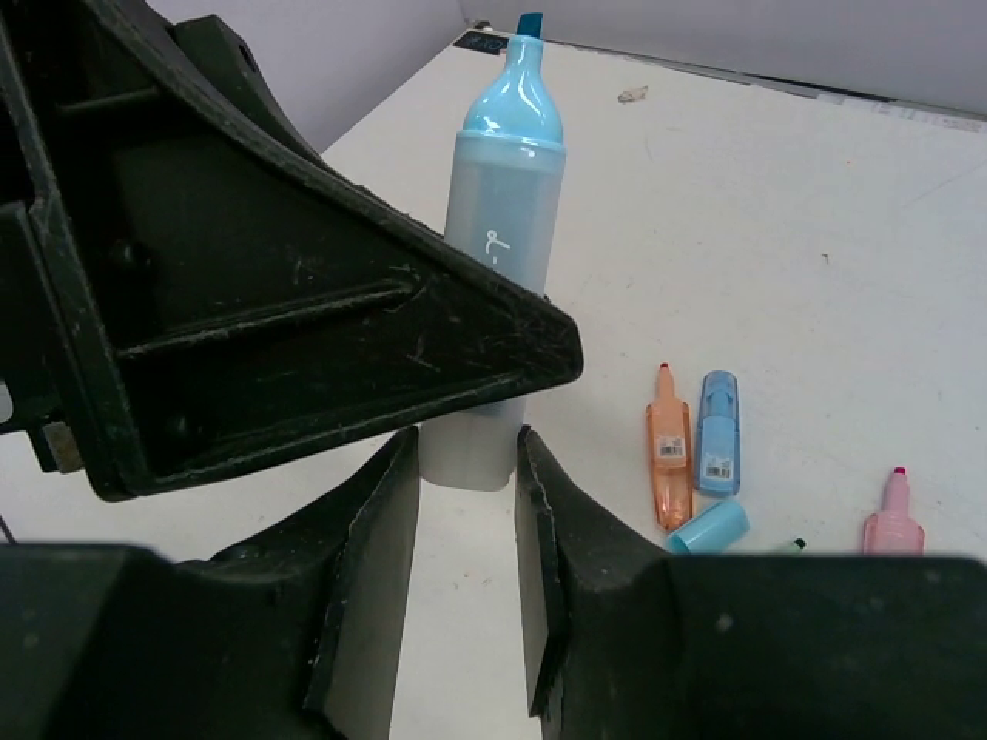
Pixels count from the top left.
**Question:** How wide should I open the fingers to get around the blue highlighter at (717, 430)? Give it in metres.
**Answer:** 0.024 metres or so.

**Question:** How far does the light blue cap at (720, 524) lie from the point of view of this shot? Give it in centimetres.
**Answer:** About 33.2 centimetres from the camera.

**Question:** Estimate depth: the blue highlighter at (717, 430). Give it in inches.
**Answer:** I'd estimate 14.5 inches.

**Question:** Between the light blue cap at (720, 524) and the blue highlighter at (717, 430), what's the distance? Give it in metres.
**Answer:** Straight line: 0.062 metres.

